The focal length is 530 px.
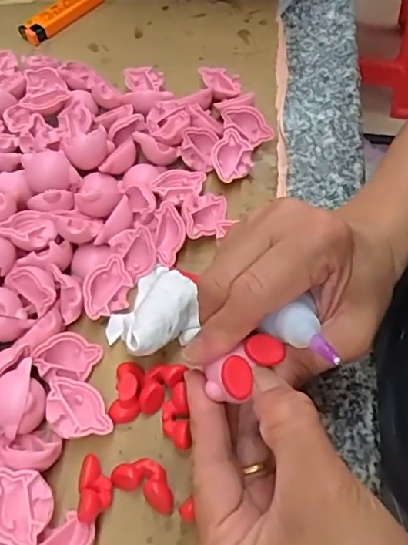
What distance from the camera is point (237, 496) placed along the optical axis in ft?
0.720

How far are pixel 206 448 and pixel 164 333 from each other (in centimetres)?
6.9

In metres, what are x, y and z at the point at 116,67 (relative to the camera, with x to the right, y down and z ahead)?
(-0.072, -0.169, 0.424)

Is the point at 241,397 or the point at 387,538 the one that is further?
the point at 241,397

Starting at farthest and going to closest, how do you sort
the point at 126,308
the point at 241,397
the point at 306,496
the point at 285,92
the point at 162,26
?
the point at 162,26 > the point at 285,92 > the point at 126,308 > the point at 241,397 > the point at 306,496

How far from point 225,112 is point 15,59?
0.592 ft

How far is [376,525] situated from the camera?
0.640 ft

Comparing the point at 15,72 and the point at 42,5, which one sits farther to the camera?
the point at 42,5

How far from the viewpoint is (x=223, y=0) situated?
460 millimetres

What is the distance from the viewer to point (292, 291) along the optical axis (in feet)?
0.741

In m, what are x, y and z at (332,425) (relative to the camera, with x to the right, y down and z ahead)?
(0.066, 0.078, 0.280)

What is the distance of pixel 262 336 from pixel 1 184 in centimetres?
20.1

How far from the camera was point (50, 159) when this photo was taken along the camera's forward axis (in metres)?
0.334

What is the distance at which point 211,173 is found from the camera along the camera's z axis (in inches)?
14.15

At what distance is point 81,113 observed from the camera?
0.374m

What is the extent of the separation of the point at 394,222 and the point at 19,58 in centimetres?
30.5

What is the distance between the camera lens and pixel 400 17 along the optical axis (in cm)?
167.7

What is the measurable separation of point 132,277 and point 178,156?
9.3cm

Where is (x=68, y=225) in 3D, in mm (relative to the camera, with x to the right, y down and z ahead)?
(-78, -27, 300)

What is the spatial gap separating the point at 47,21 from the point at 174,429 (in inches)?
14.21

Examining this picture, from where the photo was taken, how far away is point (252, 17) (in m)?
0.448

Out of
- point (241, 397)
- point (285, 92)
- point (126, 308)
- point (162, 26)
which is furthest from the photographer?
point (162, 26)
